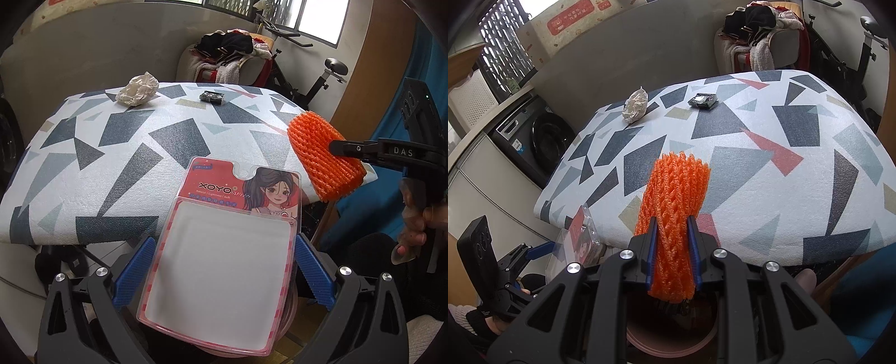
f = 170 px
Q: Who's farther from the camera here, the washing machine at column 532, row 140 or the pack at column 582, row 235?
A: the washing machine
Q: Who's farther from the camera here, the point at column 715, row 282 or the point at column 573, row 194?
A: the point at column 573, row 194
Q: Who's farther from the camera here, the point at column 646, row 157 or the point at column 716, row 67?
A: the point at column 716, row 67
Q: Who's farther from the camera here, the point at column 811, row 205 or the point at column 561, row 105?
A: the point at column 561, row 105
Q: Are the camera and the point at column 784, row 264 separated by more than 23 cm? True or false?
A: false
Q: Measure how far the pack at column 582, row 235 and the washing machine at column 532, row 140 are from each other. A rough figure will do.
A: 94 cm
